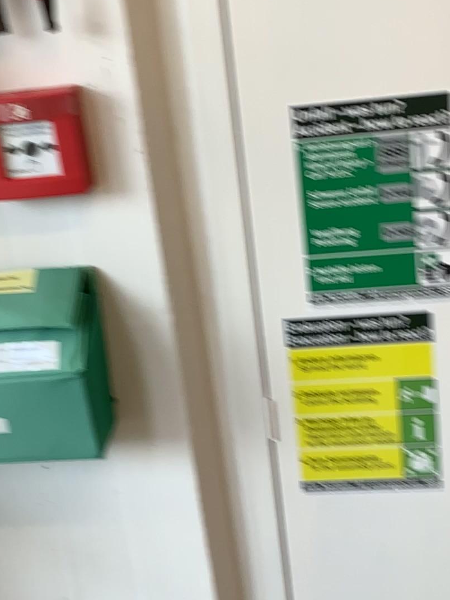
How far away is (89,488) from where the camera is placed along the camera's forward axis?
1.35 m

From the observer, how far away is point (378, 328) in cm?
125

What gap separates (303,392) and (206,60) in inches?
19.3

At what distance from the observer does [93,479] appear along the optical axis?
4.42 feet

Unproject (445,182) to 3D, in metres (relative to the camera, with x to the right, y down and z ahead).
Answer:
(0.29, -0.15, 1.15)

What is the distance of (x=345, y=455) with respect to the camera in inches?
52.6

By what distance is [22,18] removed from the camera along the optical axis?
3.50ft

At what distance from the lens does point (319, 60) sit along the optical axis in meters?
1.10

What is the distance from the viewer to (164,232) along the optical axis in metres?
1.18

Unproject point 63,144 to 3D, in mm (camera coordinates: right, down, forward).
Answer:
(-203, -195, 1108)

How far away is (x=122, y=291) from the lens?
1.21 metres

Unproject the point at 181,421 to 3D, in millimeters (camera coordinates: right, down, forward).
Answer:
(-62, 171, 1291)

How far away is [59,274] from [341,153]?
40 cm

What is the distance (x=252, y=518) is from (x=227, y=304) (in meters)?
0.36

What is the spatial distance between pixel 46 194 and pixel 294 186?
32 centimetres

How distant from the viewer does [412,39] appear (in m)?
1.08
